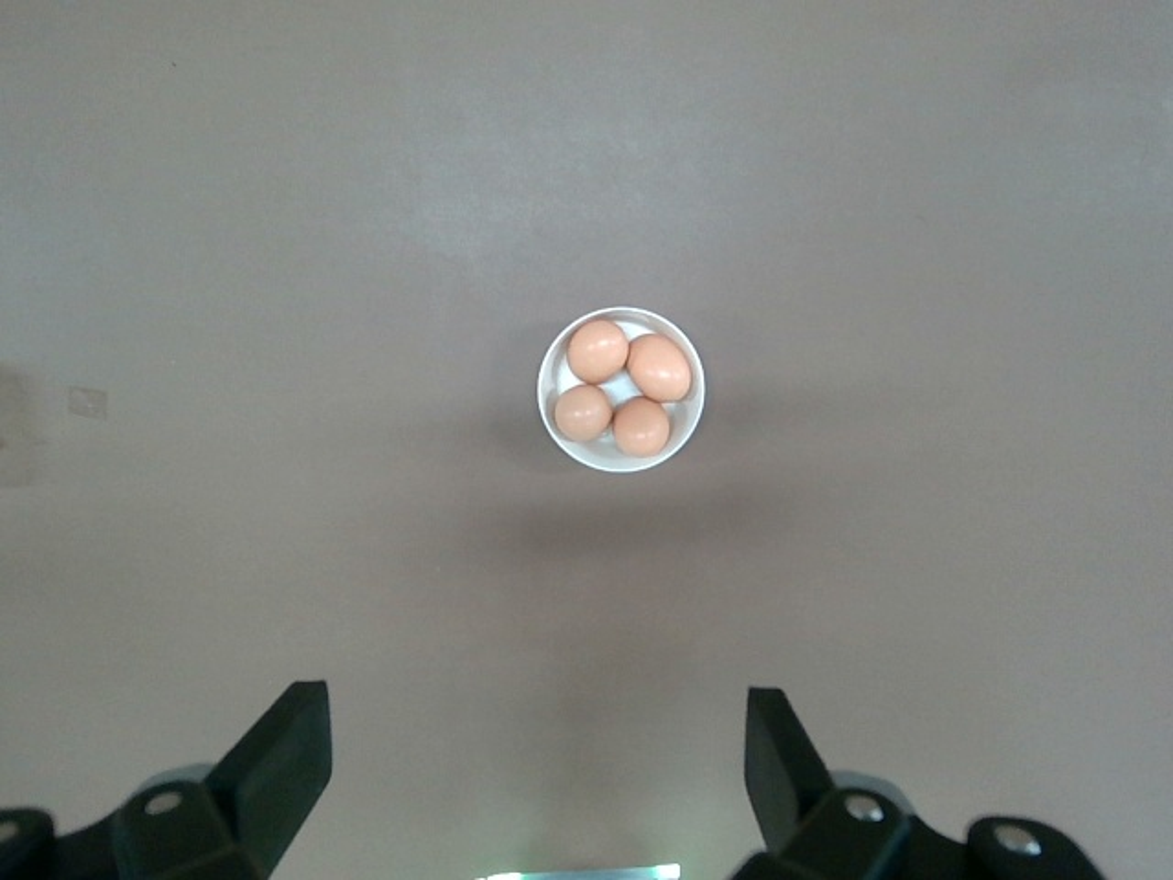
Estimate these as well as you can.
Planning a pinch grasp: is the bowl near (596, 453) narrower than the 7.8 cm finger gap?
A: No B: Yes
Answer: A
Would a 2 cm slot accommodate the top egg near (657, 365) widthwise?
A: No B: Yes
Answer: A
Does a 10 cm opening suffice to grasp the small smooth orange-brown oval egg near (596, 352) across its width?
A: No B: Yes
Answer: B
